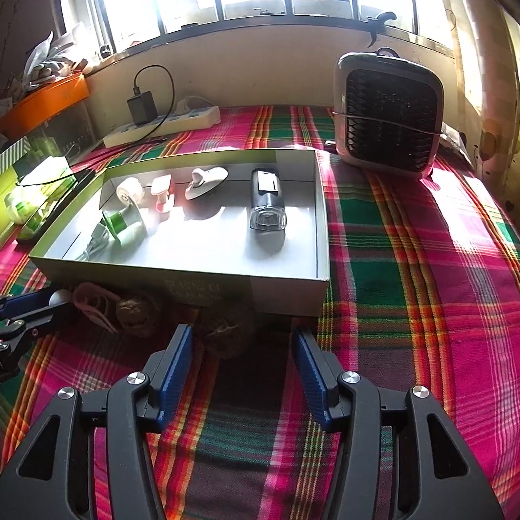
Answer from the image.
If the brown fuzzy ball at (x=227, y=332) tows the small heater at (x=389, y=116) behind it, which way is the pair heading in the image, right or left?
left
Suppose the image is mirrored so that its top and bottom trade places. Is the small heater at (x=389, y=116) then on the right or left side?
right
